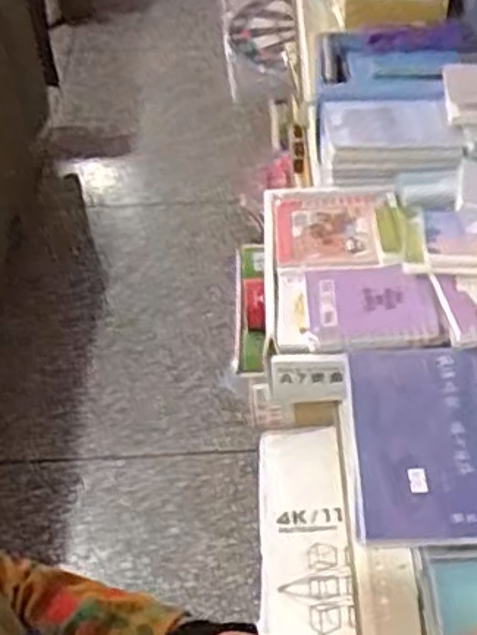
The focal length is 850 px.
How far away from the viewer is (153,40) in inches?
109.72

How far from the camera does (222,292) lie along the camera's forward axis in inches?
77.00

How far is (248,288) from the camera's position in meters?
1.08

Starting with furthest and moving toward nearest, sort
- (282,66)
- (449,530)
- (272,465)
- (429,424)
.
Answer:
(282,66) > (272,465) > (429,424) > (449,530)

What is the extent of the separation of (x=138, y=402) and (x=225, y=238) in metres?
0.49

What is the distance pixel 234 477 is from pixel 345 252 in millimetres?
858

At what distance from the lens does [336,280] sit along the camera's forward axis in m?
0.76

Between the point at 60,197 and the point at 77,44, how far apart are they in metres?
0.70

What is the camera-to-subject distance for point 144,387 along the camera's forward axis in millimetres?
1783

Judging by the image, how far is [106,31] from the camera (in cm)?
262.5

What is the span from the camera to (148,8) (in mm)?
2719

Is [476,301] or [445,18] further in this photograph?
[445,18]

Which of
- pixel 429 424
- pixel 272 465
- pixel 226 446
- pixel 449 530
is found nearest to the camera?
pixel 449 530

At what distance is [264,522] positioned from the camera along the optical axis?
88.8 cm

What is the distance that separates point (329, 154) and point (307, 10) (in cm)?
52.5

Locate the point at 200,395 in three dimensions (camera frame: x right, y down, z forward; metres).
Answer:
(-0.076, 0.162, 1.741)

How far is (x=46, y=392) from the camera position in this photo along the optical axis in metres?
1.78

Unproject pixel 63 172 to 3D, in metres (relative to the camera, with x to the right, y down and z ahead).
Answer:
(-0.438, -0.362, 2.270)

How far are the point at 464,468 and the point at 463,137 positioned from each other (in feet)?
1.31

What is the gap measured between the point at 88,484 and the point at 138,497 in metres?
0.10

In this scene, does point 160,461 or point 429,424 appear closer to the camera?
point 429,424

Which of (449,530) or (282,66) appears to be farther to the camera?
(282,66)

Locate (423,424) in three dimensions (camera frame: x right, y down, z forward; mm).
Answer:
(143, 83, 638)
